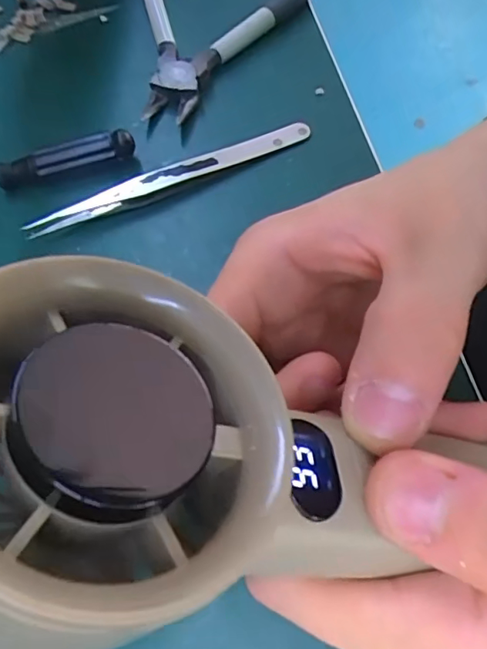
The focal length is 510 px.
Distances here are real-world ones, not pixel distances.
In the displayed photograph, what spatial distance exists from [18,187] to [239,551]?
199mm

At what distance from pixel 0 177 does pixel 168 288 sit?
166 millimetres

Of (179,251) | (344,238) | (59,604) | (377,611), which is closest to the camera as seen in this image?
(59,604)

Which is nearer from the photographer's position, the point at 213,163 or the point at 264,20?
the point at 213,163

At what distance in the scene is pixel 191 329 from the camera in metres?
0.099

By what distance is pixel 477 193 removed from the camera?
0.132m

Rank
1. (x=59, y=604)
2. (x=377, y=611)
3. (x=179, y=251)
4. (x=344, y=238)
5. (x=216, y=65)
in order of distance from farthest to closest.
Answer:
1. (x=216, y=65)
2. (x=179, y=251)
3. (x=344, y=238)
4. (x=377, y=611)
5. (x=59, y=604)

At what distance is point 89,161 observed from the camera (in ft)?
0.731

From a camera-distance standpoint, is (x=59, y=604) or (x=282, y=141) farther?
(x=282, y=141)

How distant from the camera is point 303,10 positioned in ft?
0.889

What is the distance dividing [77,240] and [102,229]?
0.012 m

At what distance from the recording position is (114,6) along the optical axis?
27.8cm

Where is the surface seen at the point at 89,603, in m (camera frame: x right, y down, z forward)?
(-0.019, 0.035, 0.064)

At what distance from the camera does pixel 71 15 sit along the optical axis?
0.902 feet

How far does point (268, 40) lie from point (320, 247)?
0.579ft

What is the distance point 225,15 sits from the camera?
0.354m

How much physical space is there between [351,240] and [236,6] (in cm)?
27.7

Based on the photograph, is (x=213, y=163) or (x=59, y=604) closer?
(x=59, y=604)

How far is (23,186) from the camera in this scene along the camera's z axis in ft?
0.730

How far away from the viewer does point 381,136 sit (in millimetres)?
1508

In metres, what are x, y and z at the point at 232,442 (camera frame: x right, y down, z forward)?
(-0.002, 0.021, 0.091)

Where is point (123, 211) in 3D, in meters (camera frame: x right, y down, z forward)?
(-0.051, -0.048, 0.219)
